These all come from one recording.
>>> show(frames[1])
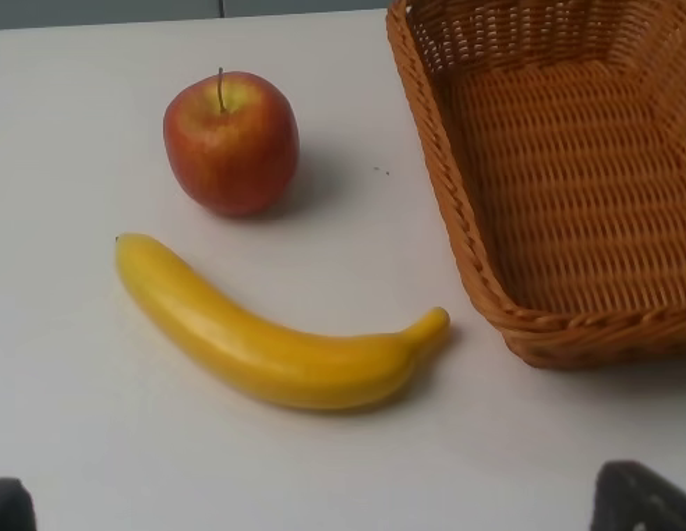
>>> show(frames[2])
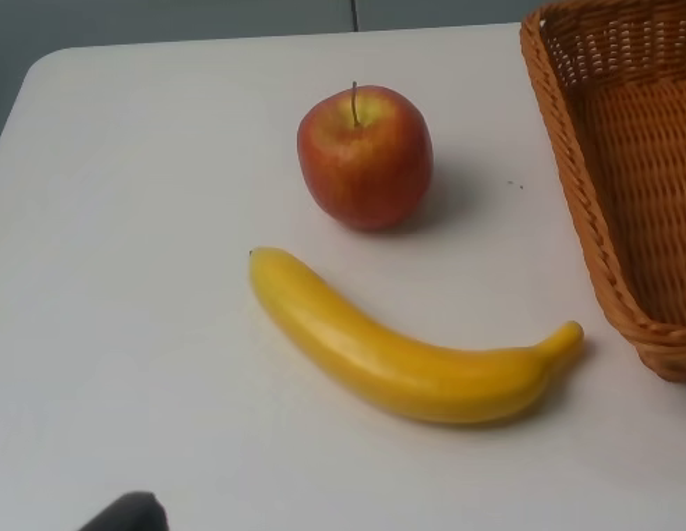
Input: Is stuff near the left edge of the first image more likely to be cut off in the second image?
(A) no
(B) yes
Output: (A)
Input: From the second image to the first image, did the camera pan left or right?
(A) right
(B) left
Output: (A)
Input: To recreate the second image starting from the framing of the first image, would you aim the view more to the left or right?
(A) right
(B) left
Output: (B)
